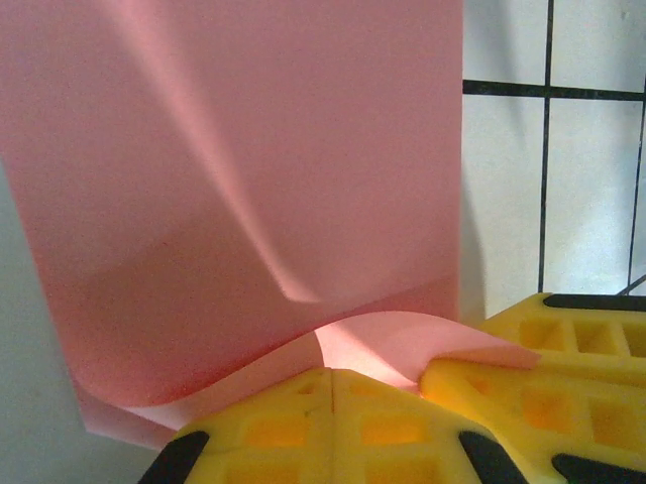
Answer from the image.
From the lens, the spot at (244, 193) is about 0.08 m away.
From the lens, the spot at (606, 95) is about 0.17 m away.
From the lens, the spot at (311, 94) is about 0.08 m away.
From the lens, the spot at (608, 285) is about 0.20 m away.
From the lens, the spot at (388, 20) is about 0.09 m away.
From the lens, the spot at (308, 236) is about 0.09 m away.
